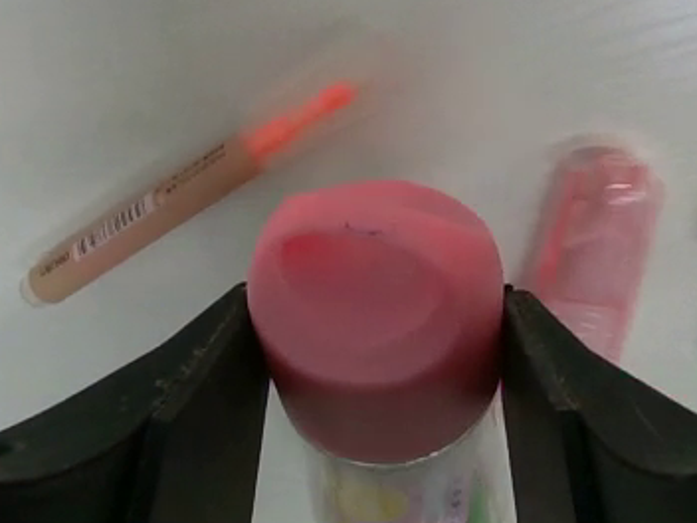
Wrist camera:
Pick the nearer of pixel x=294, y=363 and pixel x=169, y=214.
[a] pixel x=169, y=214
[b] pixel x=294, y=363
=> b
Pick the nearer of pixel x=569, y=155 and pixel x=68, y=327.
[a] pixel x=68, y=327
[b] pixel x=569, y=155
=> b
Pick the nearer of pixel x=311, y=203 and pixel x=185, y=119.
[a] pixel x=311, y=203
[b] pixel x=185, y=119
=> a
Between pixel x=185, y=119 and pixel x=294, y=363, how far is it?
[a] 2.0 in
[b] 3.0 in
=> b
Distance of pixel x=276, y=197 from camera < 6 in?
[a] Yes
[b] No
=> b
